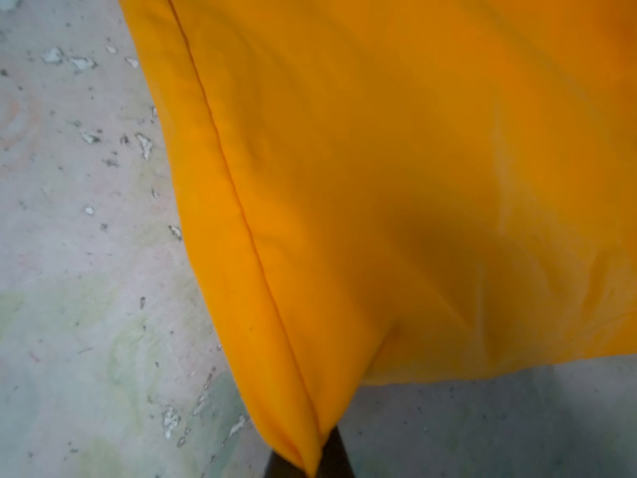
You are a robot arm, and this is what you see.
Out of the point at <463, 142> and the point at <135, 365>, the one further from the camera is the point at <463, 142>.
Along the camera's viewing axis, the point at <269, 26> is 0.12m out.
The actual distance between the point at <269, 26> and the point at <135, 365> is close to 0.15m.
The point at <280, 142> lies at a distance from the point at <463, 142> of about 0.09m.
